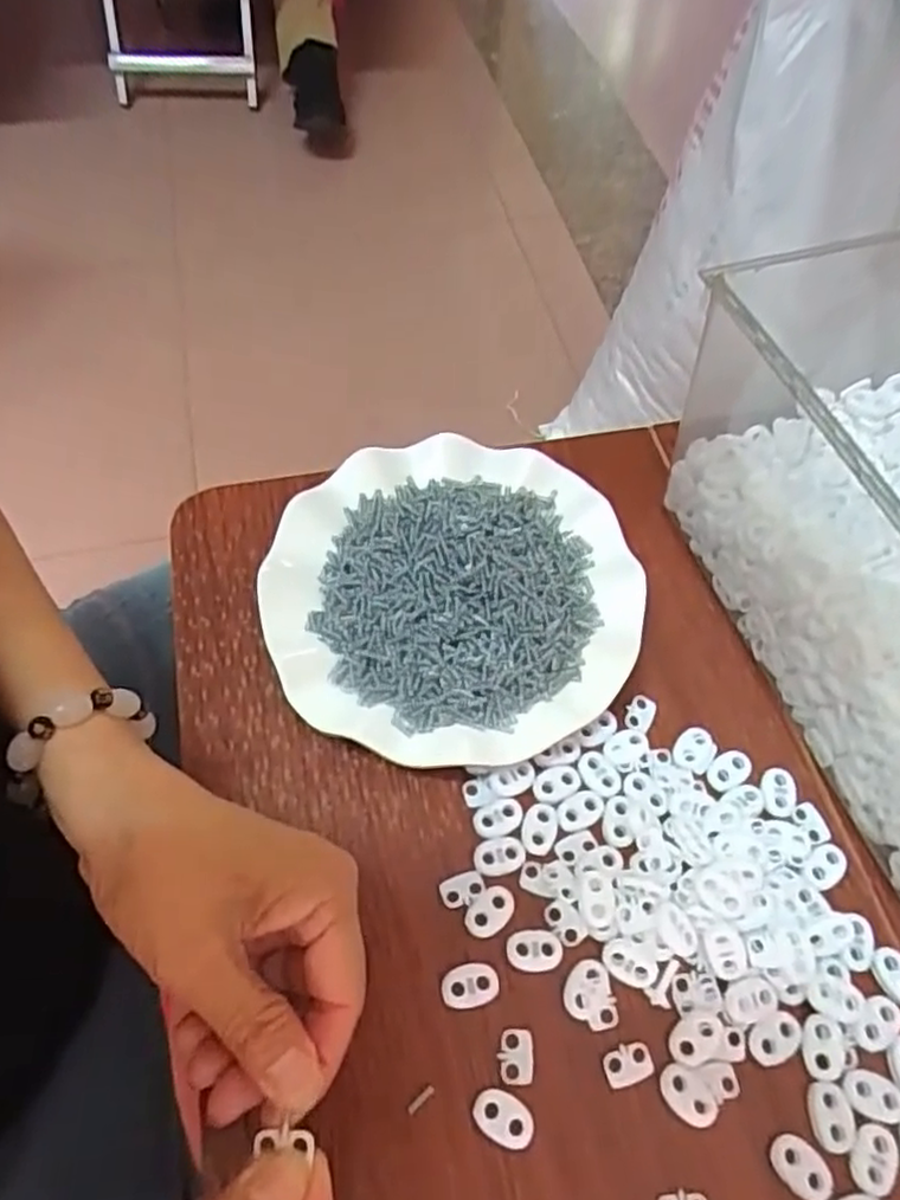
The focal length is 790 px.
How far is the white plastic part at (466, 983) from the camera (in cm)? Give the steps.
Endpoints: (440, 986), (499, 986)
Physical size ≈ 2.3 cm
Size in pixels = 499 - 440 = 59 px
Distance from the camera = focal length * physical size / size in pixels = 790 * 2.3 / 59 = 30.8 cm
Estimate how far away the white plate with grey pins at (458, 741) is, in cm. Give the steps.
Endpoints: (256, 602), (646, 602)
Physical size ≈ 19.6 cm
Size in pixels = 646 - 256 = 390 px
Distance from the camera = focal length * physical size / size in pixels = 790 * 19.6 / 390 = 39.7 cm
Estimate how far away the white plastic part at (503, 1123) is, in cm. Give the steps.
Endpoints: (504, 1090), (504, 1148)
Physical size ≈ 2.2 cm
Size in pixels = 1148 - 1090 = 58 px
Distance from the camera = focal length * physical size / size in pixels = 790 * 2.2 / 58 = 30.0 cm
